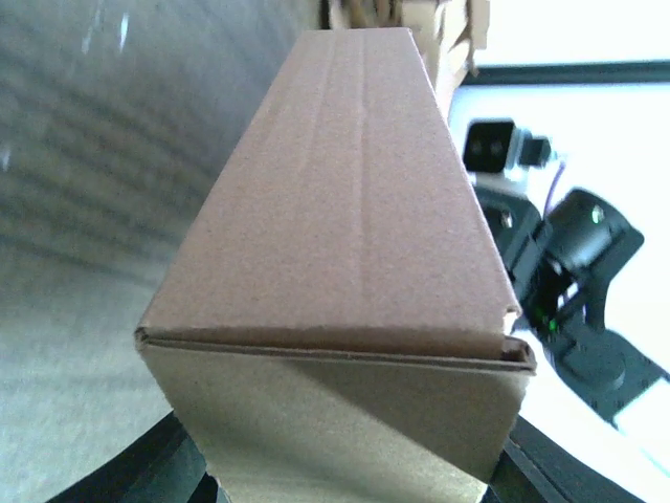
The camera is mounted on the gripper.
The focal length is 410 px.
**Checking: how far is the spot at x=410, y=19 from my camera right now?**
0.356 meters

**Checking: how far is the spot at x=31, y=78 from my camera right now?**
0.120 meters

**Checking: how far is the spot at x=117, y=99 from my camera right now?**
0.148 meters

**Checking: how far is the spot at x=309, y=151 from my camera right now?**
0.088 meters

